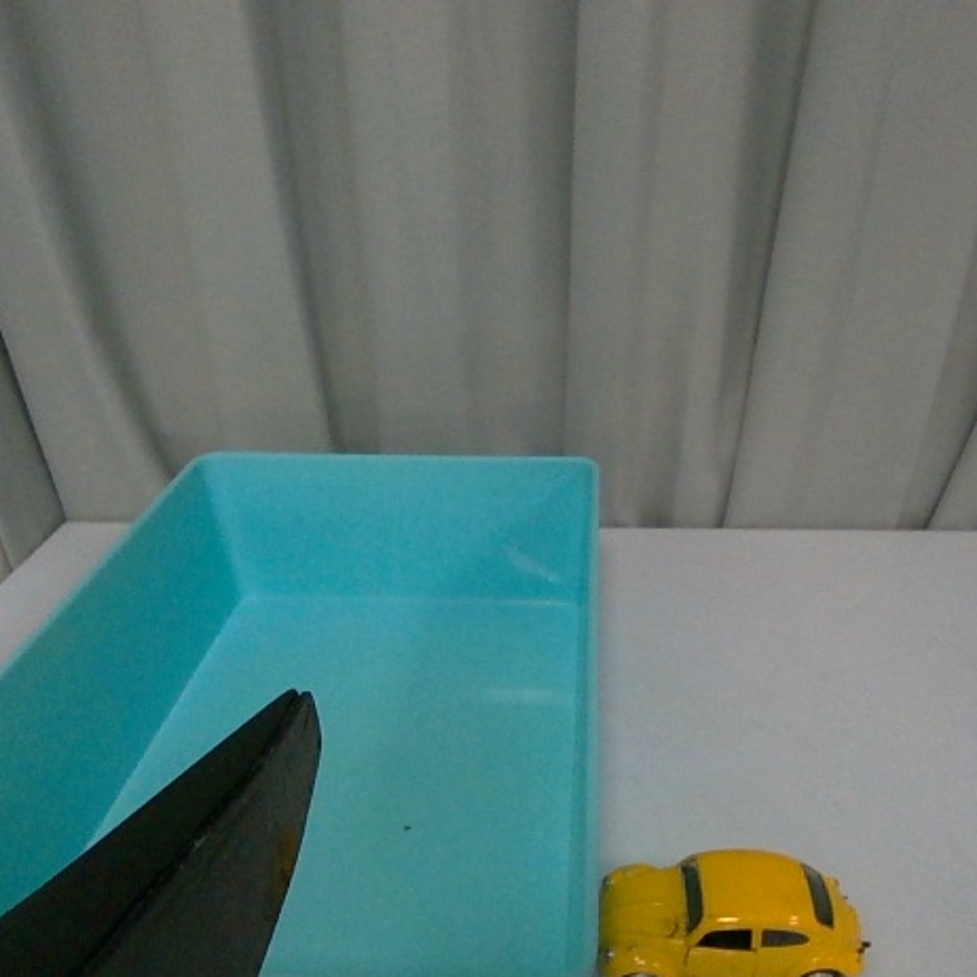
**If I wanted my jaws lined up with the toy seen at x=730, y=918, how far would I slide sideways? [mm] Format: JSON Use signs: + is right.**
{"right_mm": 52}

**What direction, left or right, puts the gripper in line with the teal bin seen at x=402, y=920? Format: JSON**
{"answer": "left"}

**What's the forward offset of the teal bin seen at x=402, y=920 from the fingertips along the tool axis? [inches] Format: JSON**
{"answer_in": 5.9}

